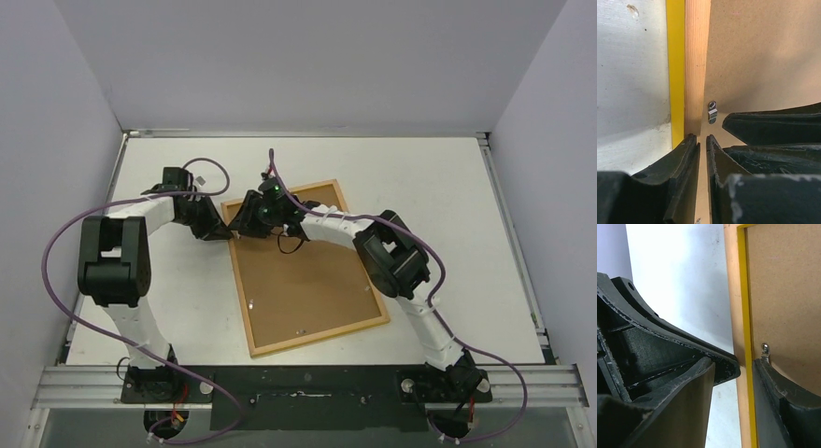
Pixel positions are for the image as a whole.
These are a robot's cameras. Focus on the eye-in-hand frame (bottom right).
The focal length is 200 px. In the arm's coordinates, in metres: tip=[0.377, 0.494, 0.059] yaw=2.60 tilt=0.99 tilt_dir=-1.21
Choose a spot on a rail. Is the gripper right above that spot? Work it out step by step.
Rail: pixel (732, 294)
Where the gripper would land: (758, 350)
Offset right in the image ≈ -0.022 m
Offset up in the image ≈ 0.045 m
Image right, in the arm's axes = (cos(yaw), sin(yaw)) = (cos(2.60), sin(2.60)) = (-0.857, 0.516)
Image up, in the arm's axes = (-sin(yaw), cos(yaw)) = (-0.516, -0.857)
Move = offset right × image right + offset up × image up = -0.022 × (-0.857, 0.516) + 0.045 × (-0.516, -0.857) = (-0.004, -0.050) m
Goal = tip + move = (0.377, 0.494) + (-0.004, -0.050) = (0.373, 0.444) m
Distance to move = √((-0.004)² + (-0.050)²) = 0.050 m
Lined up (within 0.02 m)? 0.050 ≥ 0.02, so no
